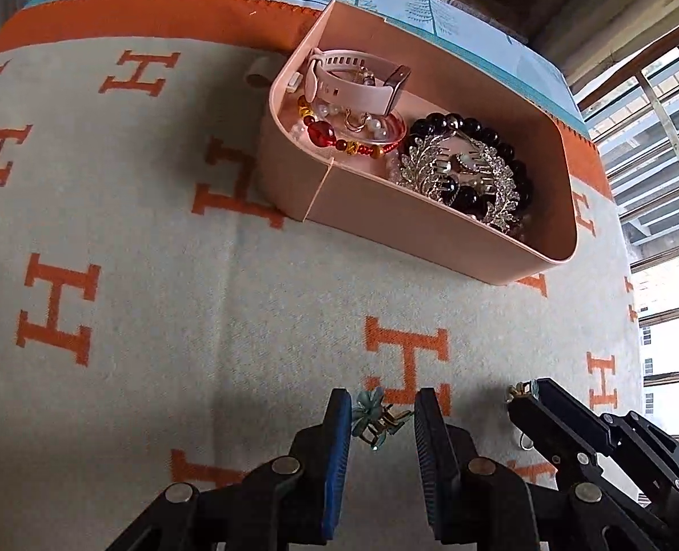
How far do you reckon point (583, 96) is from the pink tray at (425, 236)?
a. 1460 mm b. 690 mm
b. 690 mm
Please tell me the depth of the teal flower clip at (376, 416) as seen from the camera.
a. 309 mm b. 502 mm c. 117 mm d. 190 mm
c. 117 mm
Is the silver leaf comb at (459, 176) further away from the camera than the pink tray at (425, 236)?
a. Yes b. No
a. Yes
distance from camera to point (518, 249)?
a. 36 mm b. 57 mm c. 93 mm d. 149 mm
d. 149 mm
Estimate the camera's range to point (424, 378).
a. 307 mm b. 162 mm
b. 162 mm
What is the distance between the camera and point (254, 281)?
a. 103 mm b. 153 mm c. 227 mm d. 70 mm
b. 153 mm
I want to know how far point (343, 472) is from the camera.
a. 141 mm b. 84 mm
b. 84 mm
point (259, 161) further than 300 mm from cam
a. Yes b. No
b. No
